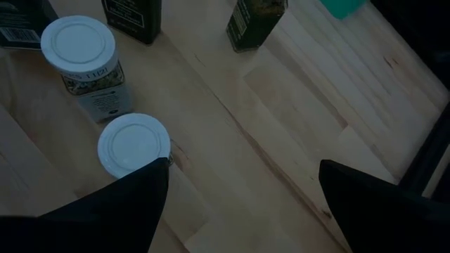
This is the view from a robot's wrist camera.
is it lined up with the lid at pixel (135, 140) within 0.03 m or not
No
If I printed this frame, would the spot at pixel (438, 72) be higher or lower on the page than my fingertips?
Higher
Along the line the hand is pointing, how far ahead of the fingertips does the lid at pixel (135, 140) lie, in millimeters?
40 mm
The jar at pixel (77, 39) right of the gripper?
No
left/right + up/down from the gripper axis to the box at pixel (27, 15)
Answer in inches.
Left 7.5 in, up 3.1 in
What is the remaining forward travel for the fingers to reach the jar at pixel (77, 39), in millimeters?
69 mm
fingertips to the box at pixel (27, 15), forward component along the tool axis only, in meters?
0.129 m
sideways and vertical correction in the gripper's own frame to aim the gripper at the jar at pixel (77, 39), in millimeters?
Left 112 mm, up 58 mm
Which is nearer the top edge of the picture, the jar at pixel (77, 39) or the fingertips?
The jar at pixel (77, 39)
